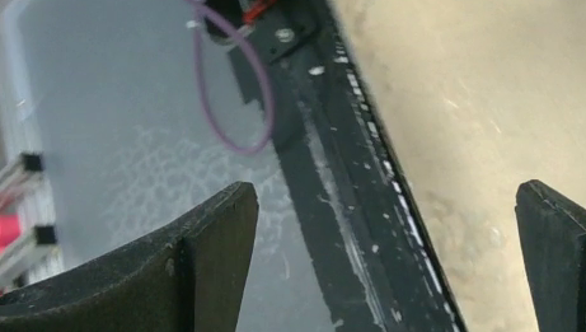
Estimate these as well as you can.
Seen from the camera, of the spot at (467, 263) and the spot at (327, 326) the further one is the spot at (327, 326).
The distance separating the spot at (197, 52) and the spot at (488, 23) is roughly 341 mm.
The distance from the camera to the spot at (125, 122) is 720 mm.
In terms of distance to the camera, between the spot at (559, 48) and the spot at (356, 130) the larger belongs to the spot at (356, 130).
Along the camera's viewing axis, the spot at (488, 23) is 413 mm out.
